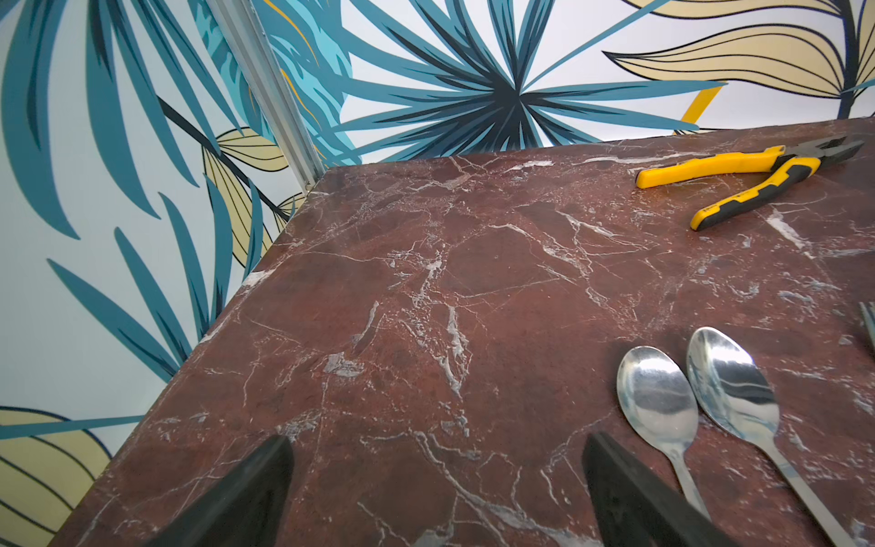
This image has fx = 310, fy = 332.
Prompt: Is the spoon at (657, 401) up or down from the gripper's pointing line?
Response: down

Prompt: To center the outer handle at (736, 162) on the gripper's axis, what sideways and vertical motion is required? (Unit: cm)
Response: right 27.2 centimetres / up 4.6 centimetres

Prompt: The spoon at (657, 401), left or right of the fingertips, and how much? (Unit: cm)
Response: right 11.6 centimetres

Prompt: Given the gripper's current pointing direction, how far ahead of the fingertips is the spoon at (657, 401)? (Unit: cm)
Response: 5.2 centimetres

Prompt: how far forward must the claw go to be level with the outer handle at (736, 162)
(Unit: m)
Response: 0.227 metres

